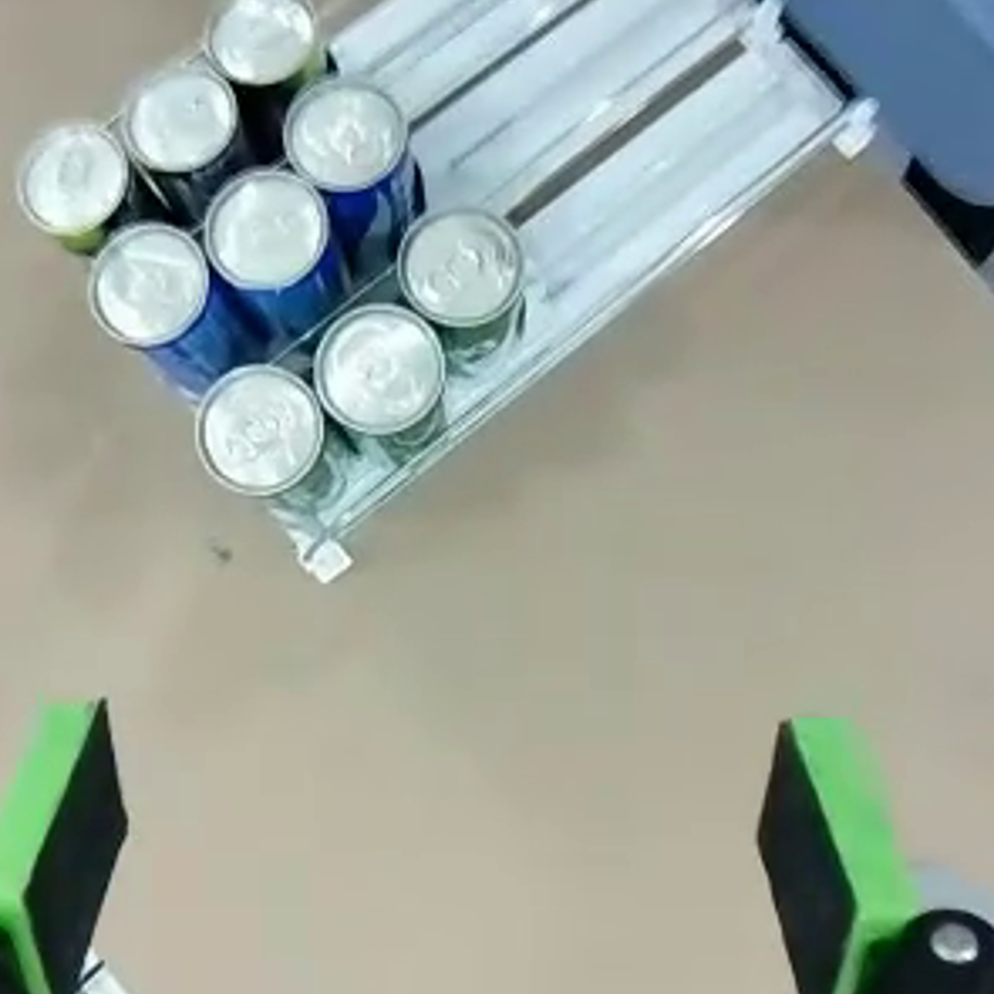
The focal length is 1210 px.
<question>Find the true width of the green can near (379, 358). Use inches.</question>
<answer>1.9 inches</answer>
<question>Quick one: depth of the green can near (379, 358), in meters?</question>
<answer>0.481 meters</answer>
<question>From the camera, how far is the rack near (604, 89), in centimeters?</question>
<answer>63.7 centimeters</answer>
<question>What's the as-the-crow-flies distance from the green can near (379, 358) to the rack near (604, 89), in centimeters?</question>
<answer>24.7 centimeters</answer>
